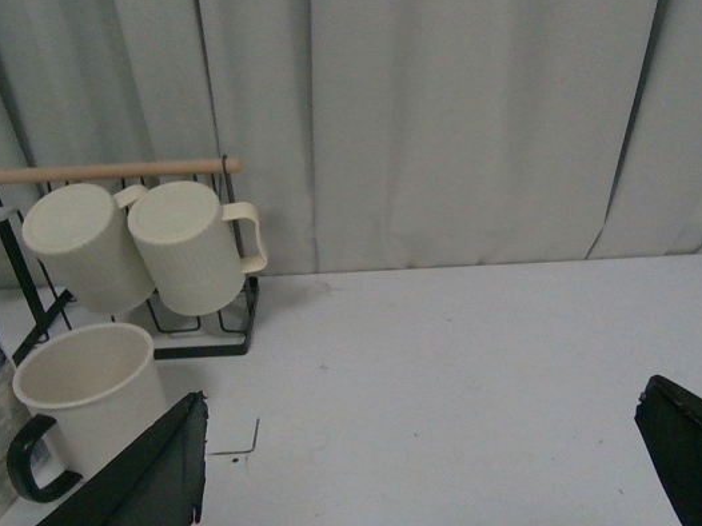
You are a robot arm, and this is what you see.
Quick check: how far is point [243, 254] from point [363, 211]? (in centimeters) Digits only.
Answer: 15.4
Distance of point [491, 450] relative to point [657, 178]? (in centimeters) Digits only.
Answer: 37.8
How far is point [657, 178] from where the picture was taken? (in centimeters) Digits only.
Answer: 58.7
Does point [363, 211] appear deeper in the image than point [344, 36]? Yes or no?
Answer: yes
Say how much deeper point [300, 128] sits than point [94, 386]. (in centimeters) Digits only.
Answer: 11.6
